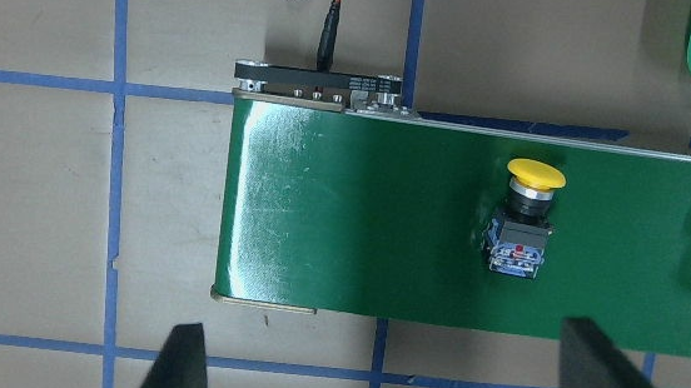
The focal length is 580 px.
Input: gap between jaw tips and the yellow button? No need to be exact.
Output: Approximately 0.26m
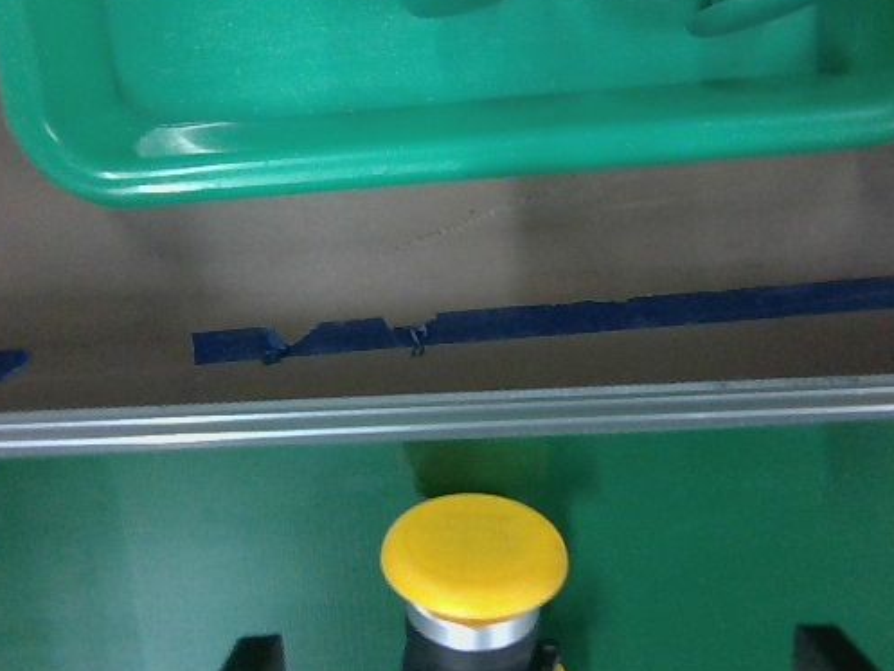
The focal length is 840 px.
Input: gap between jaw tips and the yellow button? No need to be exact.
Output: Approximately 0.03m
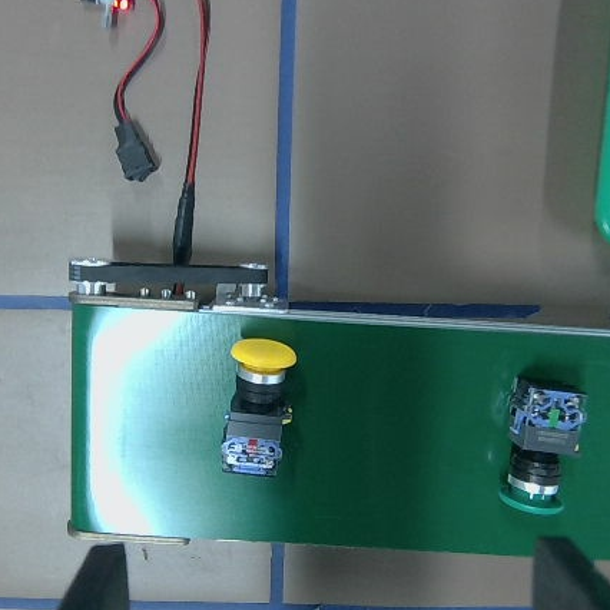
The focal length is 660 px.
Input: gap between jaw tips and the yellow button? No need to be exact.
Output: Approximately 0.25m
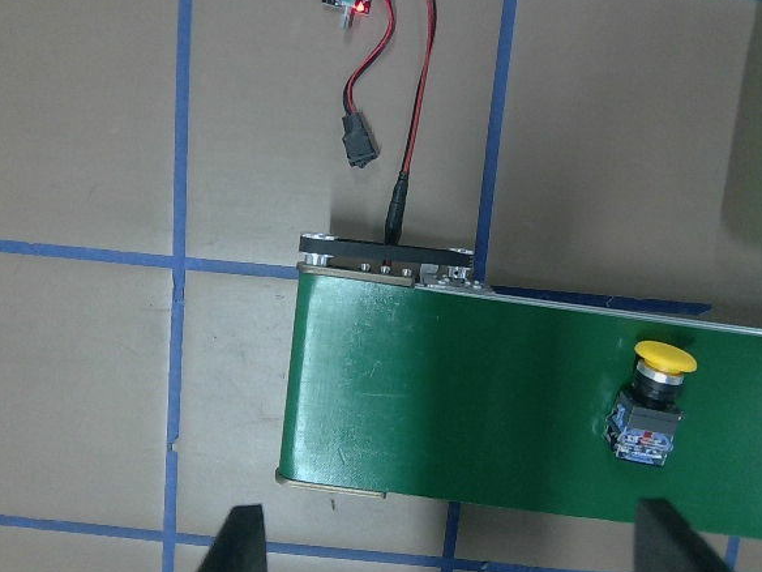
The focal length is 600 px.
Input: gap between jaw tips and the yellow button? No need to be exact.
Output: Approximately 0.28m
